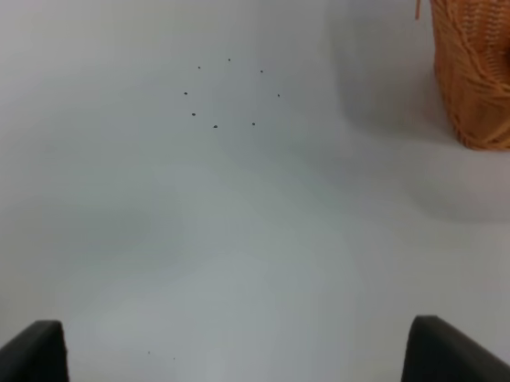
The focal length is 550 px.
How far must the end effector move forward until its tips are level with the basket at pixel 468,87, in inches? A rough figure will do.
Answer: The basket at pixel 468,87 is 13 in ahead.
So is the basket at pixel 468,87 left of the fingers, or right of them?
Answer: From what I can see, right.
